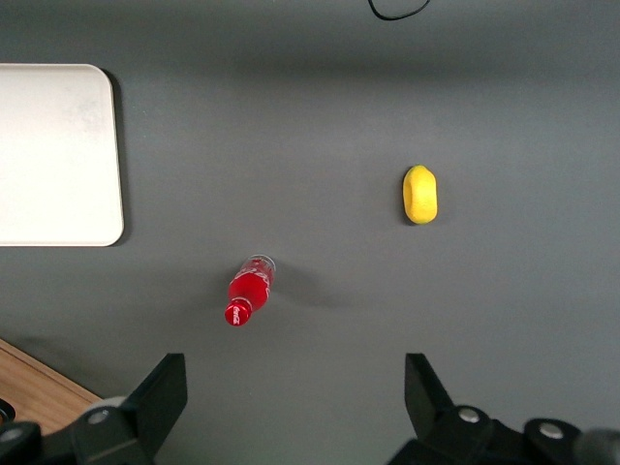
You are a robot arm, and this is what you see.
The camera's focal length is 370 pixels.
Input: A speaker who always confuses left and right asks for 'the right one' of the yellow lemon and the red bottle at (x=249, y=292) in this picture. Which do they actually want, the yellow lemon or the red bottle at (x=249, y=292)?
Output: The red bottle
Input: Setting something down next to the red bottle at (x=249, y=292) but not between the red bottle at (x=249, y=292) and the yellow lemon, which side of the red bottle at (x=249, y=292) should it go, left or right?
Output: Left
